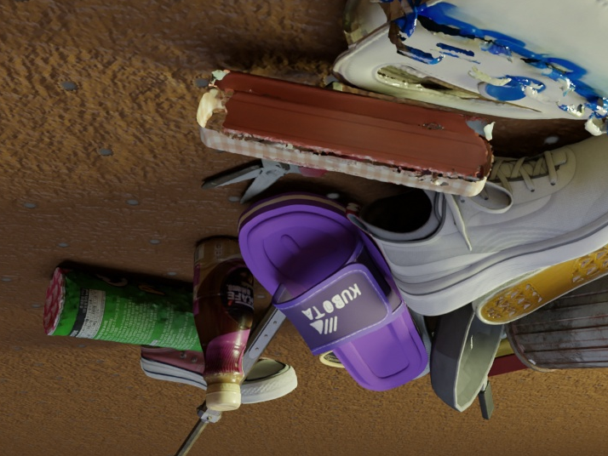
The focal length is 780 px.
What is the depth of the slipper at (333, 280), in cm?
72.6
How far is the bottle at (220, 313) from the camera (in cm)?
76.6
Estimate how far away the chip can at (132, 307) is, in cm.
87.3
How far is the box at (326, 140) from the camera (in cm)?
49.5
